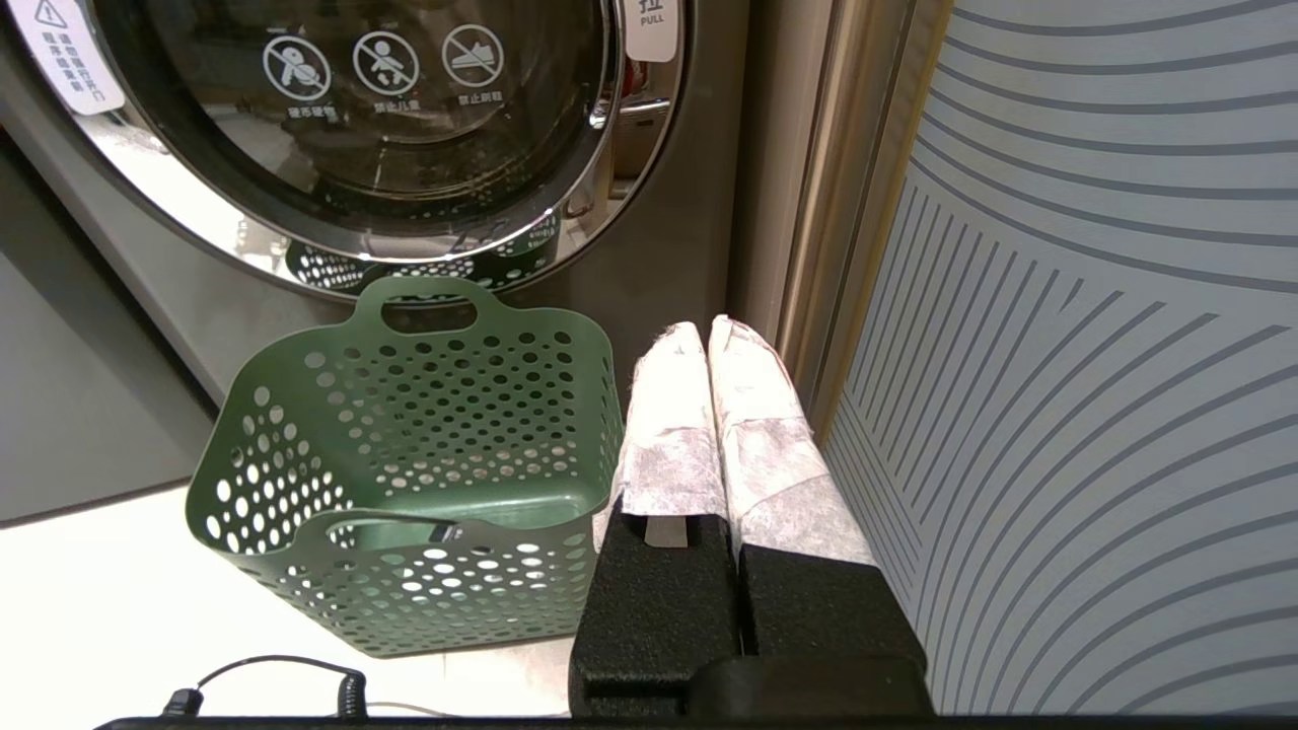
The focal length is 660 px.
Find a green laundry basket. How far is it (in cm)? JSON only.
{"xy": [399, 490], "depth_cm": 86.4}
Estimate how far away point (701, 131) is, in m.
0.679
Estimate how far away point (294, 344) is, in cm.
69.1
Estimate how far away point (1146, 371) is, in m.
0.219
